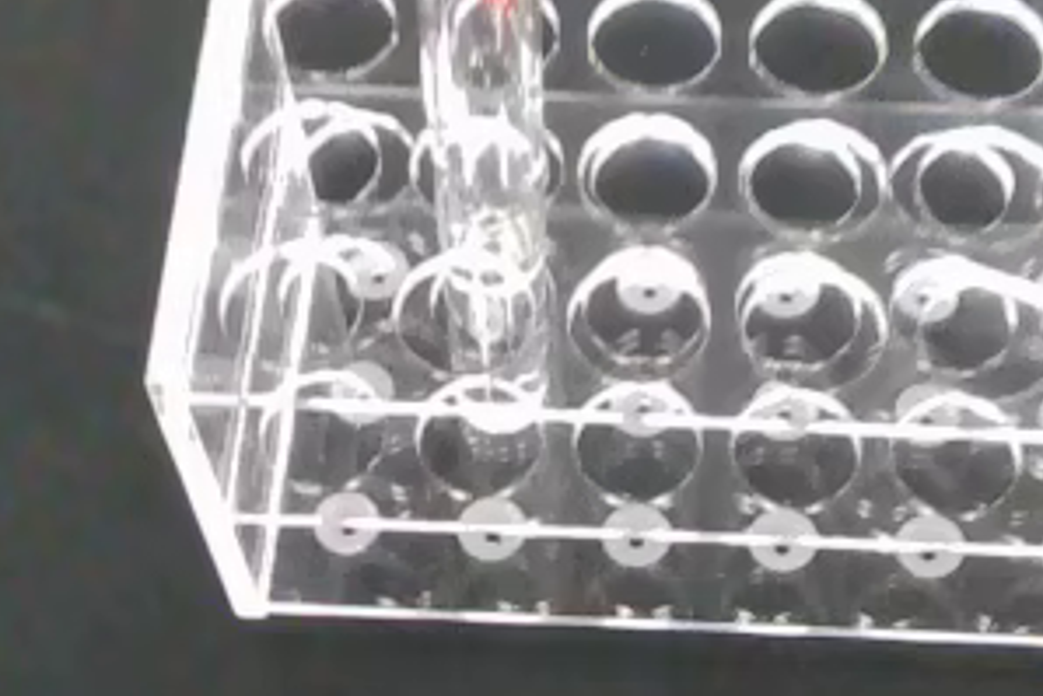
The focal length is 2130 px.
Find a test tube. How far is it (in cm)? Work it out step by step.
Pixel: (470, 12)
Edges: (421, 39), (540, 37)
Size in pixels = √((540 - 421)² + (39 - 37)²) = 119 px
Physical size ≈ 1.6 cm
Depth = focal length · physical size / size in pixels = 2130 · 1.6 / 119 = 28.6 cm
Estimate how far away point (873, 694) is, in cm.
34.4
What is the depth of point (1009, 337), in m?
0.328
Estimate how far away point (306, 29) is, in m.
0.326
